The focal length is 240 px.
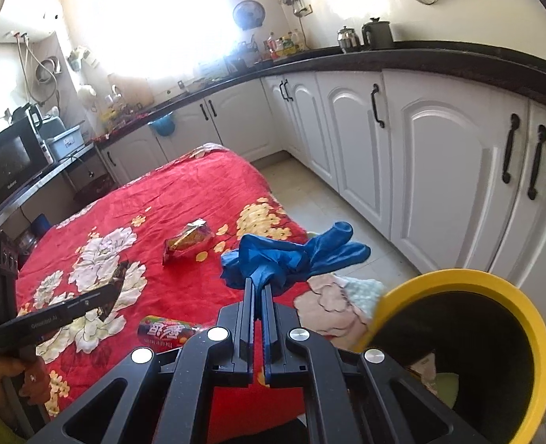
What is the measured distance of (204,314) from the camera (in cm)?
22.7

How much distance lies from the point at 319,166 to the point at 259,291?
1247mm

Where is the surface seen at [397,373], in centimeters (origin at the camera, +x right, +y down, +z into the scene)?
(4.0, 4.7, 5.7)

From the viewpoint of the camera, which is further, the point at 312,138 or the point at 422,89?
the point at 312,138

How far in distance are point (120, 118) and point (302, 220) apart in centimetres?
168.9

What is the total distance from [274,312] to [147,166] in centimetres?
176.9

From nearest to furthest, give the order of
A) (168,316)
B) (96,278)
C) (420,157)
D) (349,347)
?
(349,347)
(168,316)
(96,278)
(420,157)

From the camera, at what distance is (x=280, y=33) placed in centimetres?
167.1

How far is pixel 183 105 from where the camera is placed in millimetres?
1438

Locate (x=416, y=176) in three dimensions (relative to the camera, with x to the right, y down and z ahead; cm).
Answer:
(38.4, -12.0, 55.4)

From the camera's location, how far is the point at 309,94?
96.6cm

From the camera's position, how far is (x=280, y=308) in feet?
0.330

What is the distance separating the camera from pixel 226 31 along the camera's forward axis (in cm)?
163.9

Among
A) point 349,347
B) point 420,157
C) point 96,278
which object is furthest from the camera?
point 420,157

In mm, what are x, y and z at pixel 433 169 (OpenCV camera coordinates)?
(388, -126, 479)

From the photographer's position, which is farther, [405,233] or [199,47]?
[199,47]

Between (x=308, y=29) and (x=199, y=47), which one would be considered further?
(x=199, y=47)

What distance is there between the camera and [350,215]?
3.720ft

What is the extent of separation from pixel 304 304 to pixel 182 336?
111 millimetres

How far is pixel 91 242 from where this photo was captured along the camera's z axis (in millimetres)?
418

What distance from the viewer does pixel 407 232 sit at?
2.288ft

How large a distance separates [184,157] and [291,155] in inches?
49.10

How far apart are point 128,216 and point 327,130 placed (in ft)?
2.745
